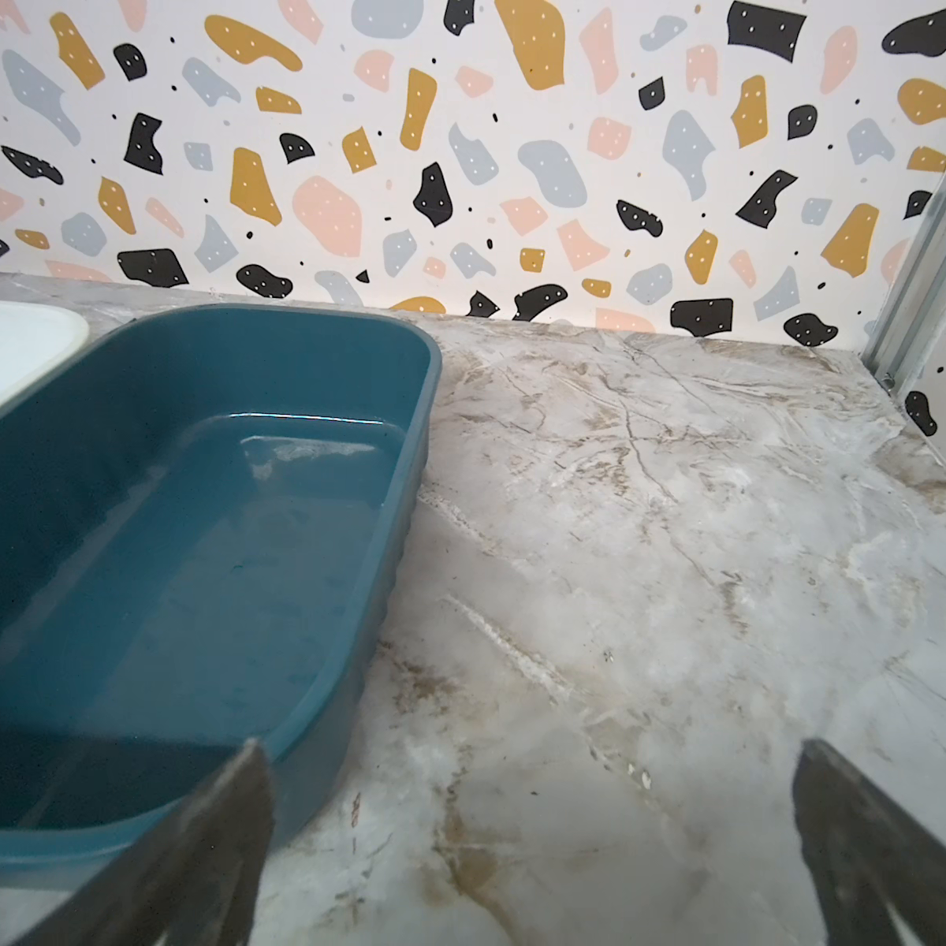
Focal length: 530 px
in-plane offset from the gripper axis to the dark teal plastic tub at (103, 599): Left: 17.8 cm, then down: 5.2 cm
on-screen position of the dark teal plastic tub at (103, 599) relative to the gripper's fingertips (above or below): Above
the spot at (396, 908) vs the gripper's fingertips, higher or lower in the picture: Lower
